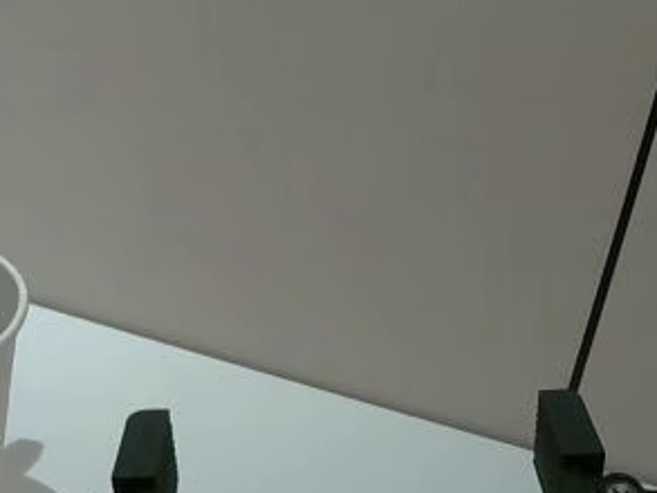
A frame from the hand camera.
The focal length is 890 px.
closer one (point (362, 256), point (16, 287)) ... point (16, 287)
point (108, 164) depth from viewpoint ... 426 mm
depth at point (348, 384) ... 440 mm
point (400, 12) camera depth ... 347 mm
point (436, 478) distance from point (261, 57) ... 199 mm
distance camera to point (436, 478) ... 395 mm
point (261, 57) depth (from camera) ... 375 mm
